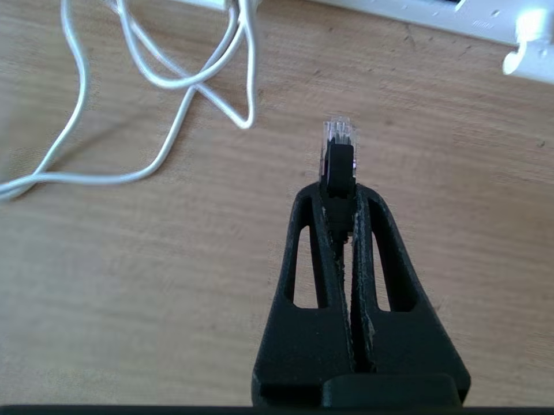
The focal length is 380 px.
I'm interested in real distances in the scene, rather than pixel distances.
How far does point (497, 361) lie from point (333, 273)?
0.371 feet

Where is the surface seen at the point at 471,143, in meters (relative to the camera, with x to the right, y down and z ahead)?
(0.089, -0.029, 0.165)

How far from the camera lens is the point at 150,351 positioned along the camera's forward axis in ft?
0.520

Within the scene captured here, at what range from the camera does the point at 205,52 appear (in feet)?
0.567

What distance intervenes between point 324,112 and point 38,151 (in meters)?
0.126

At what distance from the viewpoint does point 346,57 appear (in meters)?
0.171

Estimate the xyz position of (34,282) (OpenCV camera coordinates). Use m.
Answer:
(-0.101, 0.032, 0.164)

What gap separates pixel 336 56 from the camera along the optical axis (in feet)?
0.561

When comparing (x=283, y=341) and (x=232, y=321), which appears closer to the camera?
(x=283, y=341)

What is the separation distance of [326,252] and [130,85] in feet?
0.414

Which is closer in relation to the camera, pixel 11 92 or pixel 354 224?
pixel 354 224

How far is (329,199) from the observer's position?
0.118 m

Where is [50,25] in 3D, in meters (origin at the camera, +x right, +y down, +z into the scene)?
(-0.101, -0.082, 0.177)

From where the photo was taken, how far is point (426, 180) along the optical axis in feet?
0.537

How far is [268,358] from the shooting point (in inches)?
2.84

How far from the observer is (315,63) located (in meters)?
0.171

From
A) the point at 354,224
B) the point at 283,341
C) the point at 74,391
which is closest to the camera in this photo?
the point at 283,341

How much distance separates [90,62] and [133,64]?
1.9 centimetres

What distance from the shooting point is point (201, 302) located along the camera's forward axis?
161 millimetres

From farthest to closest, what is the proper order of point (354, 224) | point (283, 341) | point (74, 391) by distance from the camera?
point (74, 391) → point (354, 224) → point (283, 341)

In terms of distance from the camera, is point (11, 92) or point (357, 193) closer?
point (357, 193)

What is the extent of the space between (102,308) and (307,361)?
4.75 inches

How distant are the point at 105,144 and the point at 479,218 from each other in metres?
0.169
